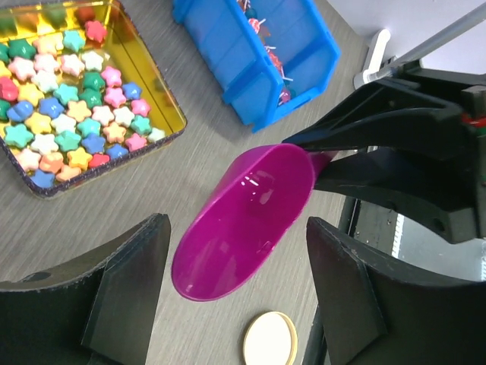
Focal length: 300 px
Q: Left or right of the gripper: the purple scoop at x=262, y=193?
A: right
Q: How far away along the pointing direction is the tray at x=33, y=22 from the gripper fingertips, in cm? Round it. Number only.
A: 25
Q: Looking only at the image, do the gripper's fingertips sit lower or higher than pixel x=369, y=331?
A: higher
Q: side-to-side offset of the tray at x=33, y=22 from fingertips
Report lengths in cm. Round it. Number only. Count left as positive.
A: +21
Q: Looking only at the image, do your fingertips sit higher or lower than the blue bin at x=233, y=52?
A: lower
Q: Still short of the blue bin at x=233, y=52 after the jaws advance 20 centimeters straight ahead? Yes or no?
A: yes
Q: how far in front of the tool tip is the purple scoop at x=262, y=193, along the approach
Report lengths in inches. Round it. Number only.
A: 2
